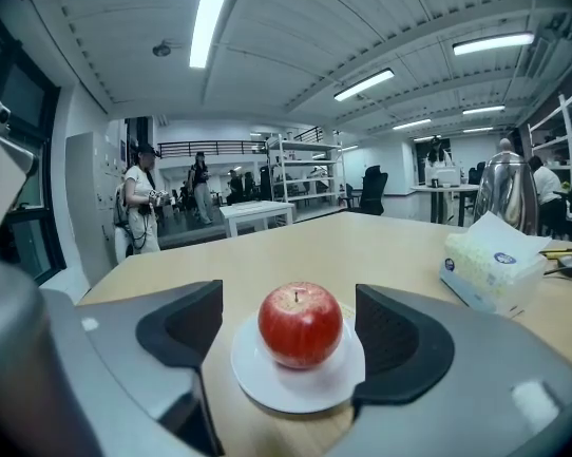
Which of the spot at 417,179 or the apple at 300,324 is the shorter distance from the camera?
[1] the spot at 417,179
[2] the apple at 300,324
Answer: [2]
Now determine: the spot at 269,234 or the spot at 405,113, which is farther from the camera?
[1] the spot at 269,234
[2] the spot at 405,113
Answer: [2]
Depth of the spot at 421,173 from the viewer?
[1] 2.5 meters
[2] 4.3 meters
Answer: [2]
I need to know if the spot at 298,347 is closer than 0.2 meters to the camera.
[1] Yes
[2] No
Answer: [1]
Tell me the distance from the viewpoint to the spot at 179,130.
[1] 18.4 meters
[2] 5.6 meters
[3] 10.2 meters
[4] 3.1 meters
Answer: [2]
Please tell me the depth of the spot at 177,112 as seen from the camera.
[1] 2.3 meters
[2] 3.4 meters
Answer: [1]
